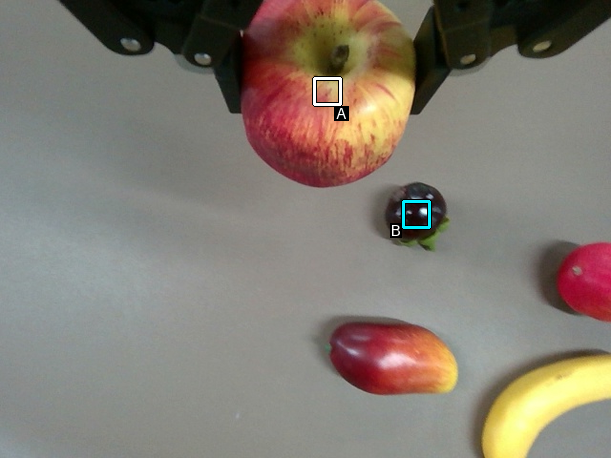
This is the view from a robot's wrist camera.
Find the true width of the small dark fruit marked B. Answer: Roughly 6.3 cm.
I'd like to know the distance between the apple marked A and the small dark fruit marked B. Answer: Estimated: 25.4 cm.
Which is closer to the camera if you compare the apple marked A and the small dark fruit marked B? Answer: The apple.
